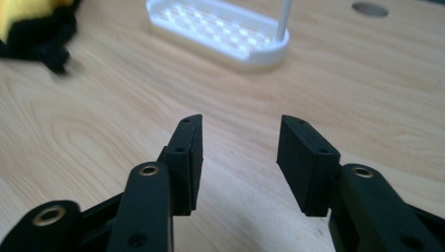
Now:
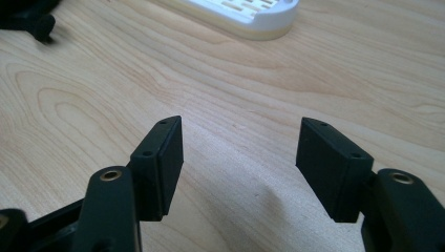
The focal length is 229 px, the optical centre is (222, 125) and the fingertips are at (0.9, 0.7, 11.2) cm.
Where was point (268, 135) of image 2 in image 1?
[262, 161]
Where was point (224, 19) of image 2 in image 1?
[222, 55]
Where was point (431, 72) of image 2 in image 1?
[409, 104]
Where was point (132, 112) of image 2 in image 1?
[138, 139]
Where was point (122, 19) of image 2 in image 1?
[130, 53]
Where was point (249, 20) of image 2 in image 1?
[245, 56]
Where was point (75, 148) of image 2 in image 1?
[84, 172]
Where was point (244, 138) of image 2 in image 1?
[240, 163]
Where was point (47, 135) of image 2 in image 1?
[59, 160]
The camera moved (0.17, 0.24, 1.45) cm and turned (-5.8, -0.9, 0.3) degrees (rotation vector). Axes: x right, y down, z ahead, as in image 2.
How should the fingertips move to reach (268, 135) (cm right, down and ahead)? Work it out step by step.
Match in image 1: (262, 161)
Lens distortion: small
With the camera's turn undone = (262, 161) rotated by (5.8, 0.9, -0.3) degrees = (265, 137)
Parallax in x = 265 - 268 = -3 px, too small to triangulate
Estimated depth ≈ 14.3 cm
Right of the camera = (x - centre x) · depth / focal length = (268 - 222) · 14.3 / 229 = 2.9 cm
Down from the camera = (y - centre y) · depth / focal length = (135 - 125) · 14.3 / 229 = 0.6 cm
From the fingertips = (right, down, depth) - fingertips = (2.9, 0.6, 14.3) - (0.9, 0.7, 11.2) = (2.0, -0.1, 3.1) cm
Would closing now pinch that exact spot? no
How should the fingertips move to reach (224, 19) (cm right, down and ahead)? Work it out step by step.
Match in image 1: (222, 55)
Lens distortion: small
With the camera's turn undone = (222, 55) rotated by (5.8, 0.9, -0.3) degrees = (225, 29)
Parallax in y = 29 - 19 = 10 px
Pixels from centre = 29 - 125 = -96 px
Depth = (focal length · move down - pixels from centre · move ahead) / parallax = (229 · 0.24 - (-96) · 1.45) / 10 = (54.96 - (-139.2)) / 10 = 194.16 / 10 = 19.4 cm
Right of the camera = (x - centre x) · depth / focal length = (224 - 222) · 19.4 / 229 = 0.2 cm
Down from the camera = (y - centre y) · depth / focal length = (19 - 125) · 19.4 / 229 = -9.0 cm
From the fingertips = (right, down, depth) - fingertips = (0.2, -9.0, 19.4) - (0.9, 0.7, 11.2) = (-0.7, -9.7, 8.2) cm
Would closing now pinch that exact spot? no
